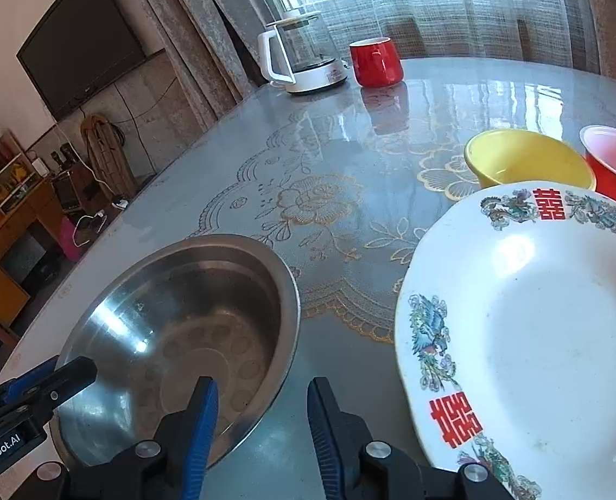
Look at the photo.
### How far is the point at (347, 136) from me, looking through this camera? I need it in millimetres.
around 420 millimetres

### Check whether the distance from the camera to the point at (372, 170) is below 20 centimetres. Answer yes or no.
no

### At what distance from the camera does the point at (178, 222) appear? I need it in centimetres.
around 37.7 centimetres

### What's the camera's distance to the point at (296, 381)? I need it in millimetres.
around 183 millimetres

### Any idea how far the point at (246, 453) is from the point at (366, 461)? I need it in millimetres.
around 114 millimetres

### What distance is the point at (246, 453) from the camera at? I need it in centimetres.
around 15.5 centimetres

